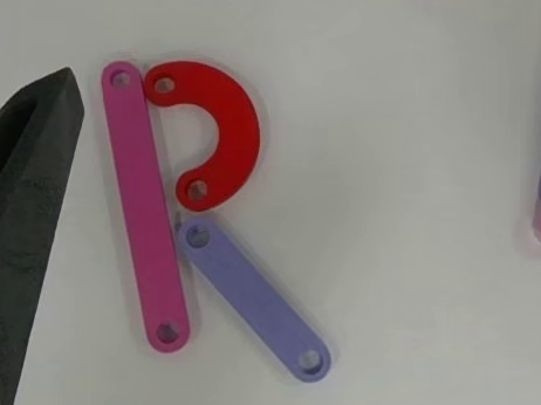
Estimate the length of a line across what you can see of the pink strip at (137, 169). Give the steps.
Physical size ≈ 13.1 cm
Edges: (118, 62), (171, 350)
Size in the image = sqrt((171 - 118)^2 + (350 - 62)^2) = 293 px
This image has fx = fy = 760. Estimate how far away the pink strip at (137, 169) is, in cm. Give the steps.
Distance from the camera = focal length * physical size / size in the image = 760 * 13.1 / 293 = 34.0 cm
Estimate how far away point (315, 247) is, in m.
0.337
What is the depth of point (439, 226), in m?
0.344
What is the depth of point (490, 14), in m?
0.377
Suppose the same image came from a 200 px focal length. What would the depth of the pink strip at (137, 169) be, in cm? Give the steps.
Distance from the camera = focal length * physical size / size in the image = 200 * 13.1 / 293 = 8.9 cm
